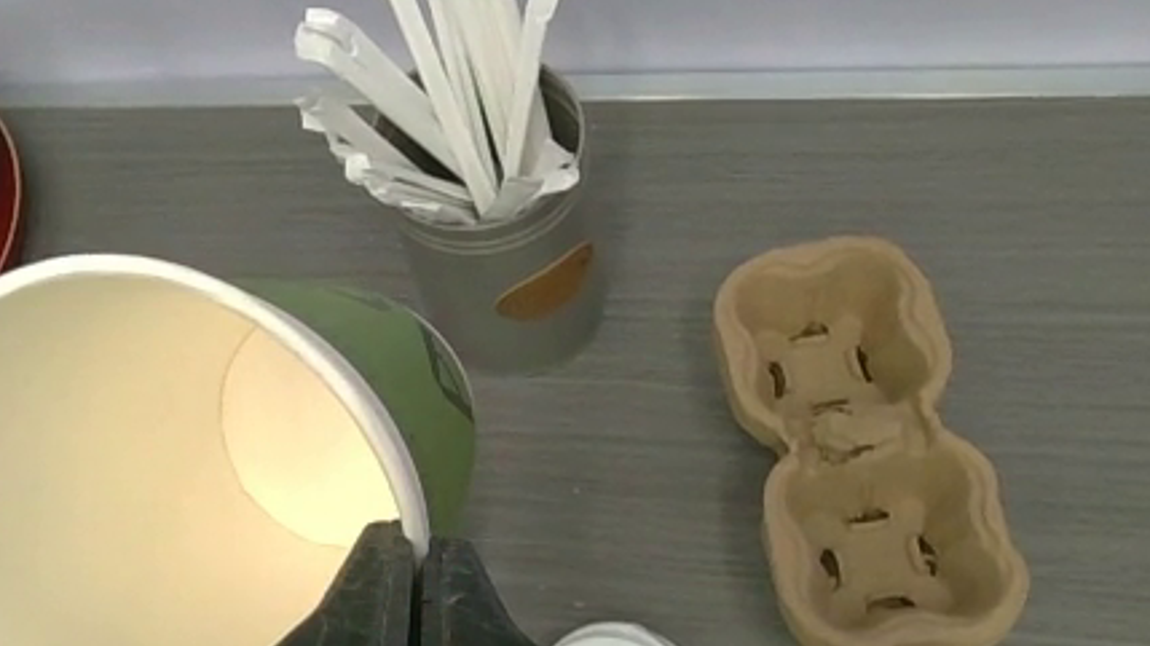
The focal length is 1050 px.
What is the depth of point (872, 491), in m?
0.504
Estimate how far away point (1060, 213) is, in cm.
58.5
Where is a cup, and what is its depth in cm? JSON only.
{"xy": [513, 288], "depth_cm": 52.3}
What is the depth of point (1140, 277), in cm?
56.1
